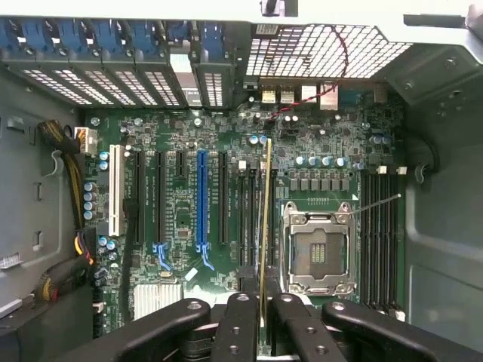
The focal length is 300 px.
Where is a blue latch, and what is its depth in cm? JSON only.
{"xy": [71, 30], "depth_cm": 16.8}
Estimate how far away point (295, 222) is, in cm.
29.4
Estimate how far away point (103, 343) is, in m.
0.08
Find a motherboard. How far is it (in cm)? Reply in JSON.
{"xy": [190, 167], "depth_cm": 29.6}
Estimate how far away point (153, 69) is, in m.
0.20
